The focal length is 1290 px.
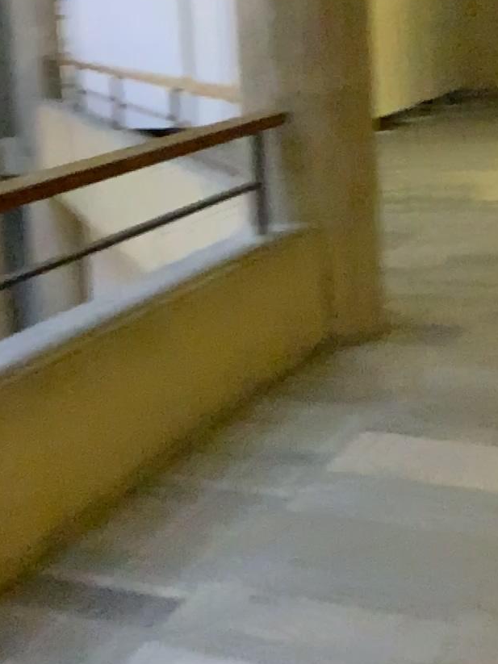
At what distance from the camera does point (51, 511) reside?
345 cm

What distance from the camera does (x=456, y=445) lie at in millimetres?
3937

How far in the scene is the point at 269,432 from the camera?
163 inches

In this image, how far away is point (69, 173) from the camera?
340 cm

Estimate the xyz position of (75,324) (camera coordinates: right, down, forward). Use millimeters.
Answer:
(-490, -21, 3634)

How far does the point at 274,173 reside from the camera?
4845 millimetres

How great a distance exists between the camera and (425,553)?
3.23 metres

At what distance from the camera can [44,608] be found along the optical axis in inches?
119

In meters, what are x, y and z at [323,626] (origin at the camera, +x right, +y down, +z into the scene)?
(0.16, 0.63, 2.89)

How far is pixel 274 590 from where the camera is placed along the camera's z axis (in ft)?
10.0

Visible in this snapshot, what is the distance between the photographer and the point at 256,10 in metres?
4.73
